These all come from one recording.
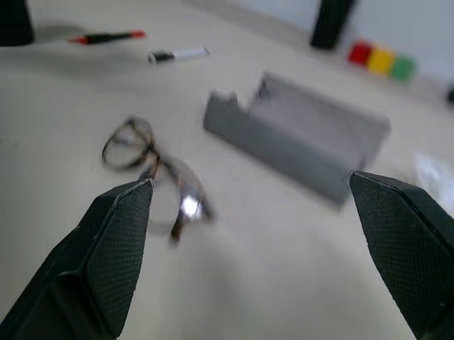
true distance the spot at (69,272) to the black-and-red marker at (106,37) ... 475 millimeters
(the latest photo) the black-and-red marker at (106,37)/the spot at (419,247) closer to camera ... The spot at (419,247)
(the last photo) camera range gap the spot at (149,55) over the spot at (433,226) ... 361 millimeters
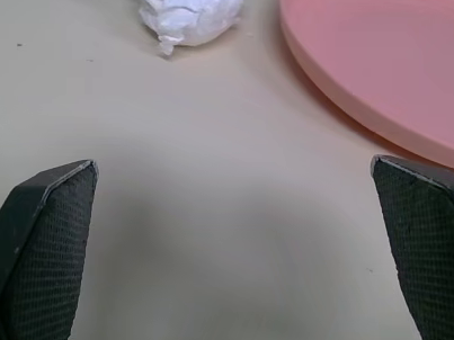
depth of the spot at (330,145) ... 203 millimeters
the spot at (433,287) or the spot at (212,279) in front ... The spot at (433,287)
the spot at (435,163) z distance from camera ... 205 millimeters
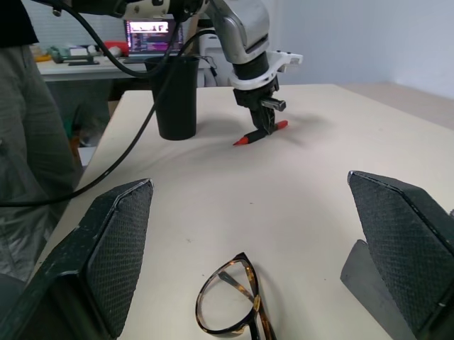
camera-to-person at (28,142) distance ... 833 millimeters
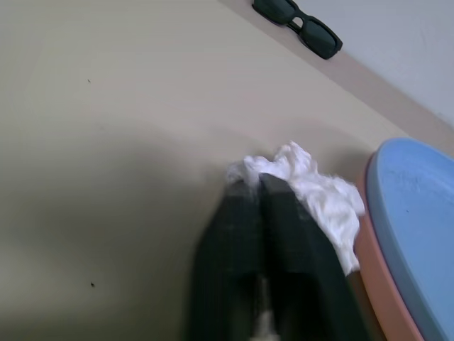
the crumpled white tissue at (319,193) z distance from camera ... 101 millimeters
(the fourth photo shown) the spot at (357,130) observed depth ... 247 millimeters
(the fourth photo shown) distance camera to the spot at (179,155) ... 123 millimeters
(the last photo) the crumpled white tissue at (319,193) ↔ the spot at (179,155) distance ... 60 millimeters
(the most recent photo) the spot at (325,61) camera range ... 364 millimeters
